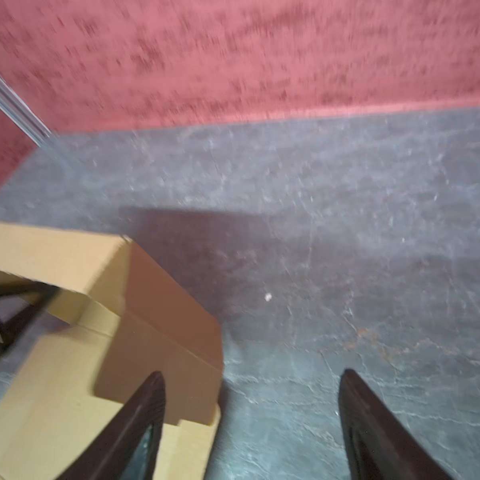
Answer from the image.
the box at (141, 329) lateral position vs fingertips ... Left by 5.9 cm.
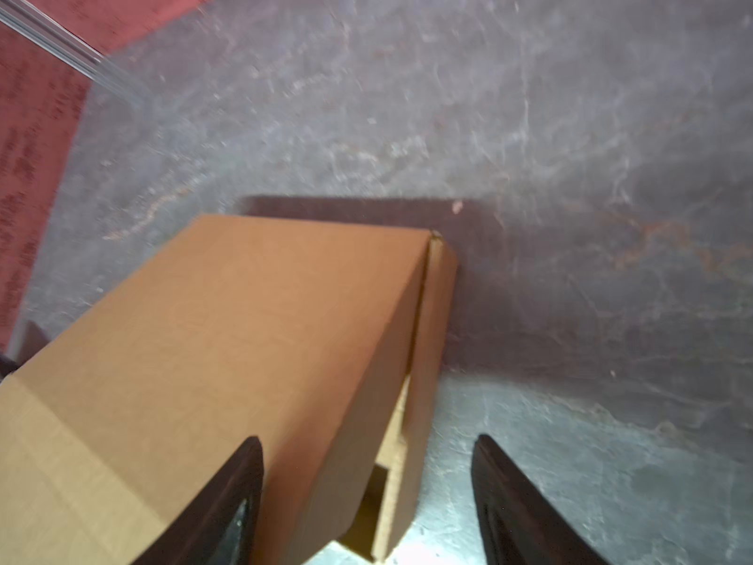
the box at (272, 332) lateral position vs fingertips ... Left by 3.9 cm.
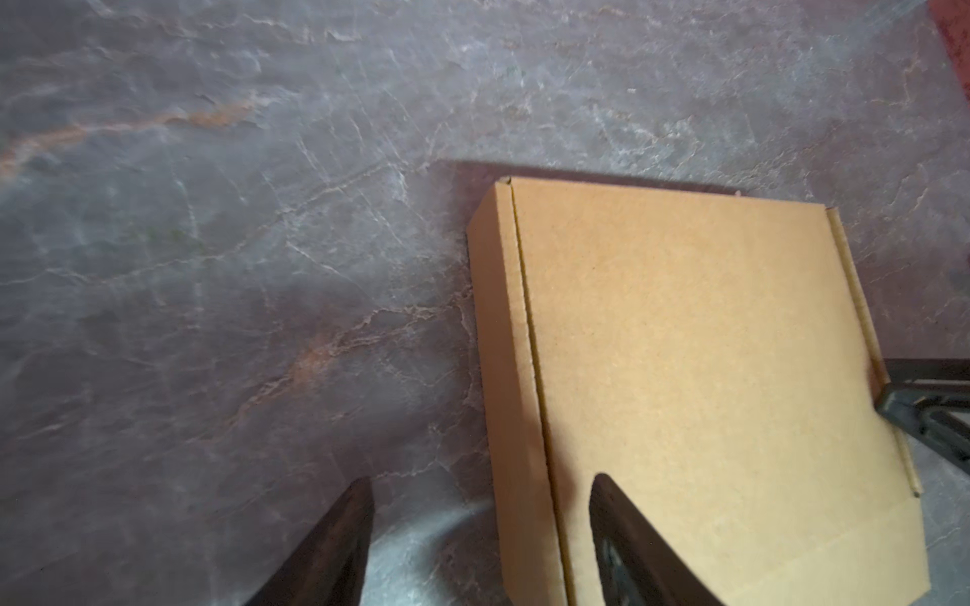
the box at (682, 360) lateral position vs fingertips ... Right by 8.0 cm.
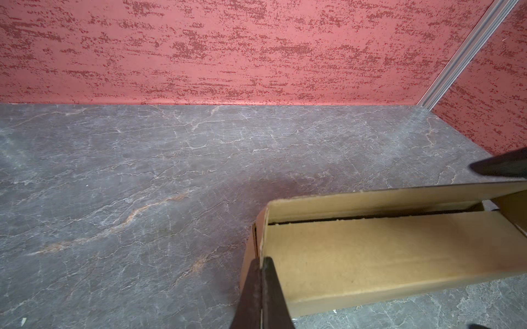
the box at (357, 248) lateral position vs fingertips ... Right by 5.6 cm.
